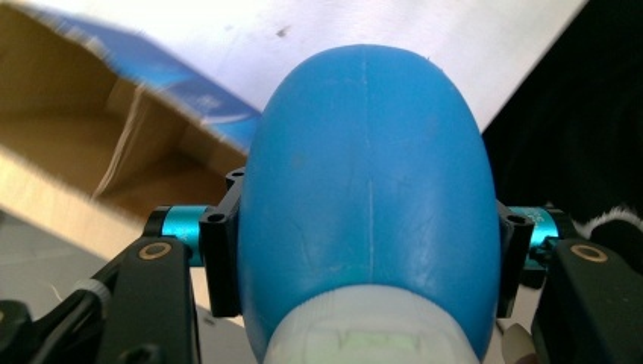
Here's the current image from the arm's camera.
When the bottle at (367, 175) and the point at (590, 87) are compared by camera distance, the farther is the point at (590, 87).
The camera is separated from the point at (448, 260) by 6.5cm.
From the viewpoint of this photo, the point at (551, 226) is 8.6cm away.
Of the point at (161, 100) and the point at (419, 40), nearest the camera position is the point at (161, 100).
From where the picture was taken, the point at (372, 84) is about 7.7cm away.
